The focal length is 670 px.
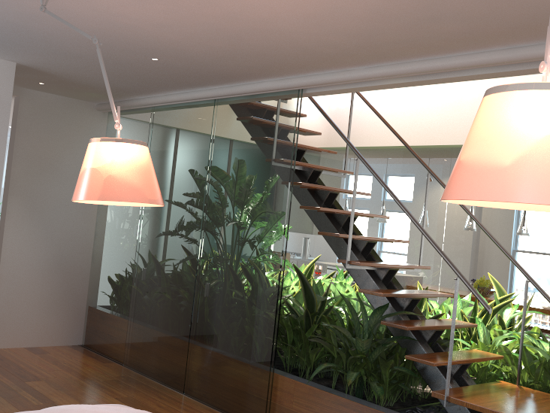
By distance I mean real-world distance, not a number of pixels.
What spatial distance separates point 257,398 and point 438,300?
8.41 ft

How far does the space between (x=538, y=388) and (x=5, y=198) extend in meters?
4.54

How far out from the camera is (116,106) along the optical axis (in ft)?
20.0

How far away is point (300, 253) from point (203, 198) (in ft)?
9.37

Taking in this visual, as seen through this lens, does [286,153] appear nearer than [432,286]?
Yes

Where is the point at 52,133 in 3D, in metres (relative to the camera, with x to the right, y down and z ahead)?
(-2.07, -0.68, 6.09)

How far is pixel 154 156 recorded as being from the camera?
5.71m

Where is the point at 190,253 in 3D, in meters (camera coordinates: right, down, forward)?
(-0.66, 0.36, 5.19)

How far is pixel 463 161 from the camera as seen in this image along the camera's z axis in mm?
1363

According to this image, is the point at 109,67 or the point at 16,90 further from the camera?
the point at 16,90

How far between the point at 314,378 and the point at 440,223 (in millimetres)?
2464

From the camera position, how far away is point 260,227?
462 centimetres

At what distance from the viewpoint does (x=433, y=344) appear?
170 inches

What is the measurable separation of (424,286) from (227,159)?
263cm

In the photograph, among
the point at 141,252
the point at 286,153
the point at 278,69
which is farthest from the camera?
the point at 141,252

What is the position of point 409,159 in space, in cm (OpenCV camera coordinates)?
(135, -47, 679)

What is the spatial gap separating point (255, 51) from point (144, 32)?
64 centimetres

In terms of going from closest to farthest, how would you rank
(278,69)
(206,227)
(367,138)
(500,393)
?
(500,393), (278,69), (206,227), (367,138)

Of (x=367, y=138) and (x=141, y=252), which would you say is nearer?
(x=141, y=252)

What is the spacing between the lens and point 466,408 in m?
3.93

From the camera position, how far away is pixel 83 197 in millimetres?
2393

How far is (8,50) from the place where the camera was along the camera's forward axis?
441cm

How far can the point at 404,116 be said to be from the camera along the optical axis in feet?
22.0
